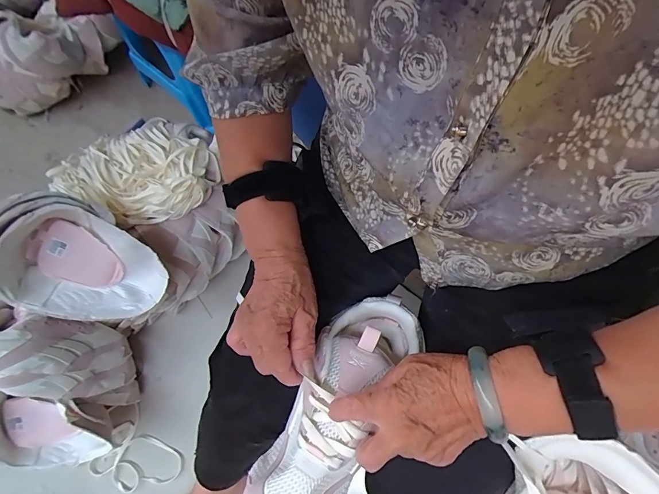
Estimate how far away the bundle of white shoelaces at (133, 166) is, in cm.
66.7
